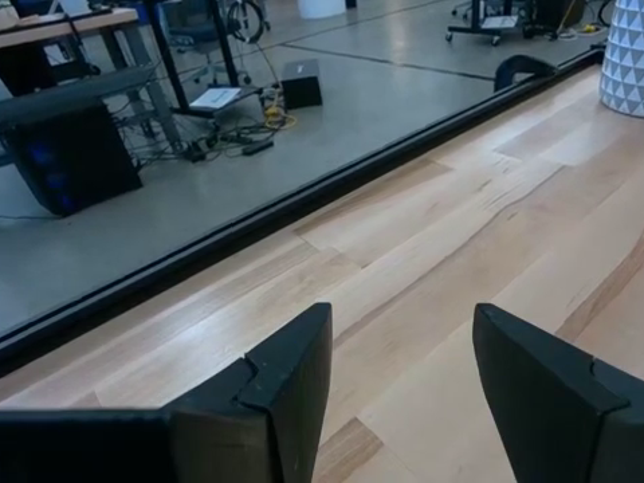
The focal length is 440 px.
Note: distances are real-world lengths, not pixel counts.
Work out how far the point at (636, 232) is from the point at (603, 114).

Close to 0.24m.

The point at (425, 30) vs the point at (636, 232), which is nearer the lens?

Going with the point at (636, 232).

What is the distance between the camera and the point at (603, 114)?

The depth is 0.47m.

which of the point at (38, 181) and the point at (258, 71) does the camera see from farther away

The farther one is the point at (258, 71).

